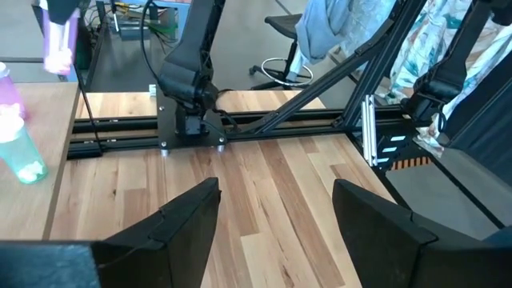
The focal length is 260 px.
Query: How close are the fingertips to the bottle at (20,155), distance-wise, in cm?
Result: roughly 24.0 centimetres
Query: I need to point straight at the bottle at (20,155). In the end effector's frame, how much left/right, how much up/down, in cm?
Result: left by 21.4 centimetres, then down by 2.7 centimetres
